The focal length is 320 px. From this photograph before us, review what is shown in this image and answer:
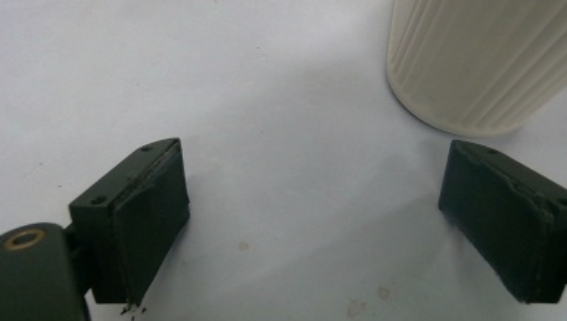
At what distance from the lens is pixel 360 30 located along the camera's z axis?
0.137 metres

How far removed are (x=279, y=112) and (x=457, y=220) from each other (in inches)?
2.71

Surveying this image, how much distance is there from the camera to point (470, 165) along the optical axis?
79mm

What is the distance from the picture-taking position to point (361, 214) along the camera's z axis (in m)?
0.102

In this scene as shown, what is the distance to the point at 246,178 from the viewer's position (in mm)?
108

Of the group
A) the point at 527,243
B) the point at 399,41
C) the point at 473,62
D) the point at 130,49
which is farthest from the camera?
the point at 130,49

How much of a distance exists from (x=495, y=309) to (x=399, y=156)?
0.175 feet

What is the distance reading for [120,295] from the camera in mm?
67

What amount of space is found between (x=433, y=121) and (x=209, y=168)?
8.1 cm

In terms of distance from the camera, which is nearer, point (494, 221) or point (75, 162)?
point (494, 221)

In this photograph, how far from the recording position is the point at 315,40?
0.442 ft

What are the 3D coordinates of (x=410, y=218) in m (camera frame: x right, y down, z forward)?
(0.041, 0.019, 0.101)

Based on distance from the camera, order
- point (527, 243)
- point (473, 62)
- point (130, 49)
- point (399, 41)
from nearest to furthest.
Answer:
1. point (527, 243)
2. point (473, 62)
3. point (399, 41)
4. point (130, 49)

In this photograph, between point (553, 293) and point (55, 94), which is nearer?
point (553, 293)

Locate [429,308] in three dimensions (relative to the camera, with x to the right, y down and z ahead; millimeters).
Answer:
(42, 42, 89)

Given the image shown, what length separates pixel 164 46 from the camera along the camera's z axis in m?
0.134

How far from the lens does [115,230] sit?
0.063 m

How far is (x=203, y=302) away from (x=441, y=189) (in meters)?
0.083

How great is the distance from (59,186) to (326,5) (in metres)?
0.128

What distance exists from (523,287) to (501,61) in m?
0.056

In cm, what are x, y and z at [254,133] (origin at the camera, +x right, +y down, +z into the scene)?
(-1.1, -1.0, 11.5)

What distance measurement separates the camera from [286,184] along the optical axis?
10.7 cm

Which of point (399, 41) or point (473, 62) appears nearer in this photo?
point (473, 62)
